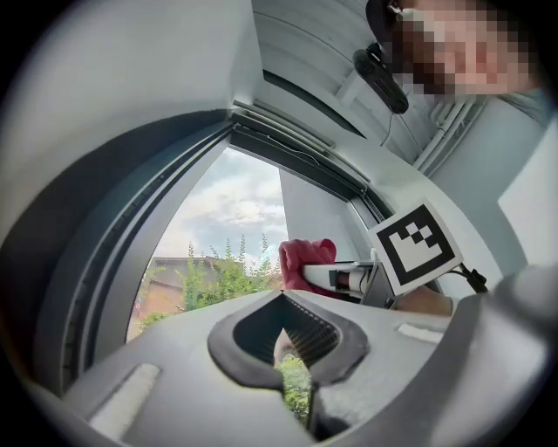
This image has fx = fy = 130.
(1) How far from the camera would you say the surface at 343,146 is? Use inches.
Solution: Approximately 35.6 inches.
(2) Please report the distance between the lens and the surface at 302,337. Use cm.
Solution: Approximately 7.7 centimeters.
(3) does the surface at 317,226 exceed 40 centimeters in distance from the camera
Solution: Yes.
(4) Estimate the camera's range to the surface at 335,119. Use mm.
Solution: Approximately 966 millimeters.
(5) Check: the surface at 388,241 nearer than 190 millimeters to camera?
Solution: Yes.
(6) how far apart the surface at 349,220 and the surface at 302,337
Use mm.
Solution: Approximately 718 millimeters.
